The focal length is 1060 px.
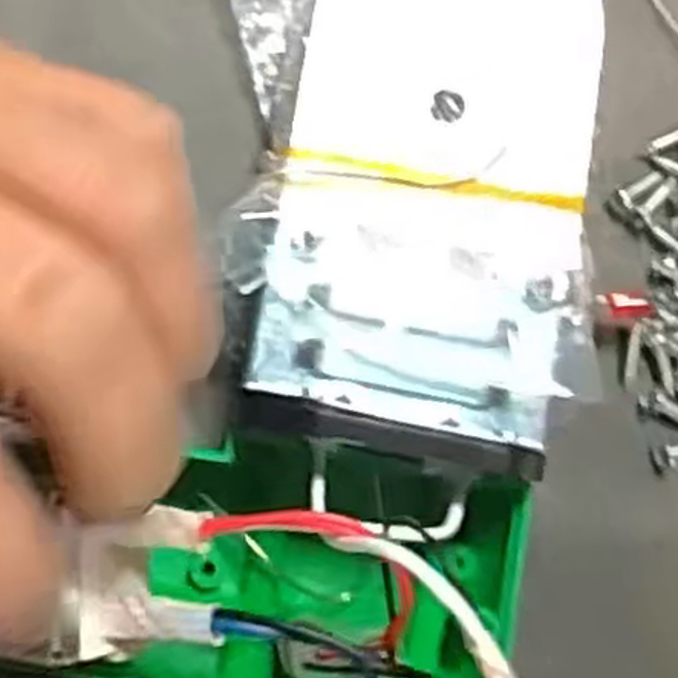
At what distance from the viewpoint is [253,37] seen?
0.730 feet

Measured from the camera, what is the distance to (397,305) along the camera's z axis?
202 millimetres

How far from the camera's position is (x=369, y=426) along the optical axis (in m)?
0.204

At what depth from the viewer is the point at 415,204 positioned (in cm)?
20.4

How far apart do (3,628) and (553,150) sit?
13.2 cm

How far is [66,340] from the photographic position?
0.132 m

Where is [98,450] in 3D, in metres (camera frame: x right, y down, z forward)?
(-0.031, 0.014, 0.139)

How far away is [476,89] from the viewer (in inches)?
8.29

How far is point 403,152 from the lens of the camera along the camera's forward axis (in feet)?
0.674

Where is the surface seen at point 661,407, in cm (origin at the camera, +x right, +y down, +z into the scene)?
(6.9, 1.4, 23.7)

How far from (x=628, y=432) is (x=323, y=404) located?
7.5 centimetres

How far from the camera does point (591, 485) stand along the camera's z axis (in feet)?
0.784

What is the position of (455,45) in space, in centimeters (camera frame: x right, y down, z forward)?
(2.4, -6.0, 21.2)

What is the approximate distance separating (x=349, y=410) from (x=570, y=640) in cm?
7.8

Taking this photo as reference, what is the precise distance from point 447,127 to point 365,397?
0.055m

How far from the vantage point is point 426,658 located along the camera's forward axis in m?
0.222

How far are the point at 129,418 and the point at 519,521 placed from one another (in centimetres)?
9.8
